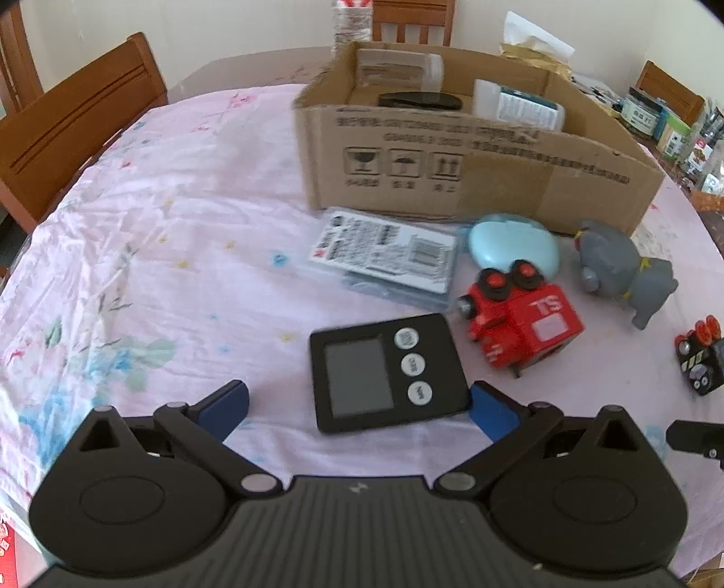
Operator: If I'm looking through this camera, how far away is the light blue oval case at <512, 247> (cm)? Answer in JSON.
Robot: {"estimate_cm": 17.4}
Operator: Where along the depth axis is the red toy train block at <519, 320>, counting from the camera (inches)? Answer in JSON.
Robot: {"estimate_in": 5.5}
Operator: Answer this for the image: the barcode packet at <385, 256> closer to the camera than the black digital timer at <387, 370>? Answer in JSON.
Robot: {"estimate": false}
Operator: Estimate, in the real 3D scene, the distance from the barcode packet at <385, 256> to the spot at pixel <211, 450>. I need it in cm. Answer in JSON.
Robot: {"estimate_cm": 13.8}
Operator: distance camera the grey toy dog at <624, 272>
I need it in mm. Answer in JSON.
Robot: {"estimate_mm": 148}
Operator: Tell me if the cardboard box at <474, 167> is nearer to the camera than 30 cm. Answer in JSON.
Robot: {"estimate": true}
